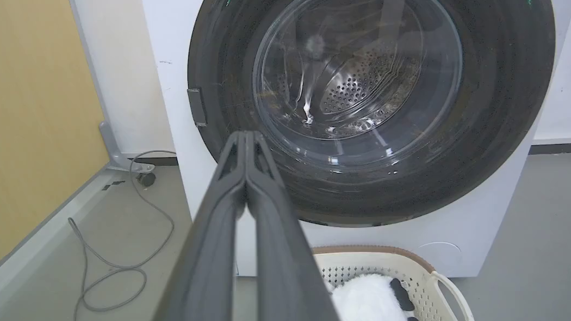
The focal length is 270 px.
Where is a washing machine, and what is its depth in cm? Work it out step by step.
Location: (364, 44)
Edges: (166, 105), (541, 105)
Span in pixels = 541 − 166 = 375 px
True span ≈ 54.0 cm
Depth = focal length × true span ÷ span in pixels = 270 × 54.0 ÷ 375 = 38.9 cm
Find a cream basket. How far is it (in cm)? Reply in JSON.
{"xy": [347, 261], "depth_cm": 52.5}
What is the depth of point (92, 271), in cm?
72.2
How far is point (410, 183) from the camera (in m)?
0.428
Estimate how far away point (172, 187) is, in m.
1.029
